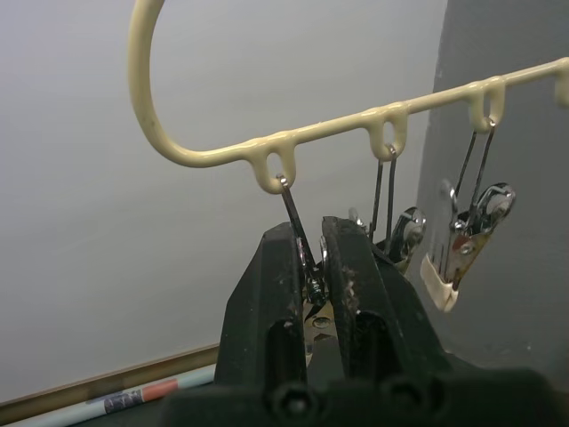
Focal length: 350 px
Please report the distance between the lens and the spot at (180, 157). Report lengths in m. 0.110 m
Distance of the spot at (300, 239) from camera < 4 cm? No
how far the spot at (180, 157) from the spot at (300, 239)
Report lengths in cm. 4.7 cm
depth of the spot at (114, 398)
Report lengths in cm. 88.9 cm
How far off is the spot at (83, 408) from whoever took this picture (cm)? 87.4 cm
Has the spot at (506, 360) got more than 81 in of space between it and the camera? No
